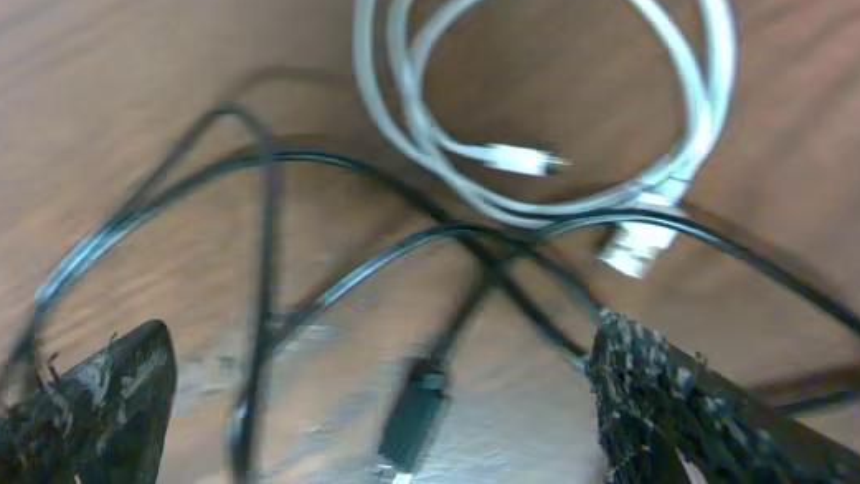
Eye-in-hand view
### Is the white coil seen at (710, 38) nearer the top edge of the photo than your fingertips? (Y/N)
Y

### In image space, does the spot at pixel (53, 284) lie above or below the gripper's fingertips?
above

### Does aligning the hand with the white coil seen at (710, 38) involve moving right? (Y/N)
Y

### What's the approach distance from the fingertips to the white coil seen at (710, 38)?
11.7 cm

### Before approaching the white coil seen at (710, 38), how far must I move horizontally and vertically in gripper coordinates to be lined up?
11.6 cm right and 4.1 cm up

